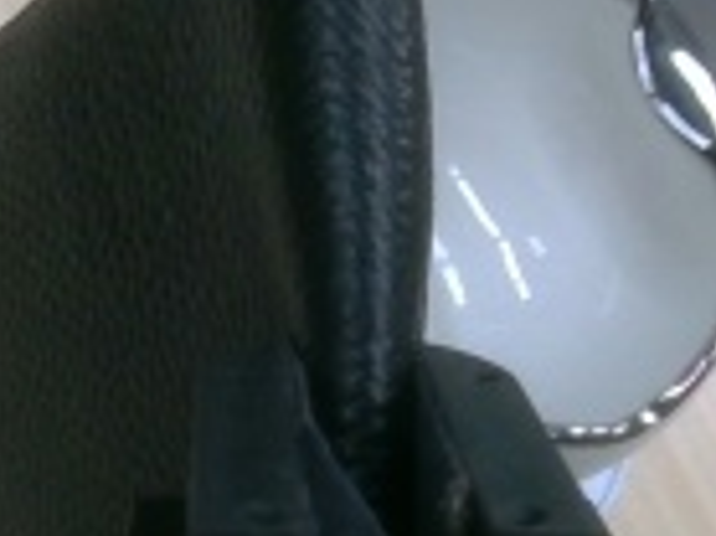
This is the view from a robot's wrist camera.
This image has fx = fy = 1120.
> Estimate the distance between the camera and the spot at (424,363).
9.5 cm
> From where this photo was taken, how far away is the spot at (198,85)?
11.0 cm
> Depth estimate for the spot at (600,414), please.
23.1 cm
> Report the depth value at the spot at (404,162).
9.7 cm
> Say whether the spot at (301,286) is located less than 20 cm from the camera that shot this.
yes
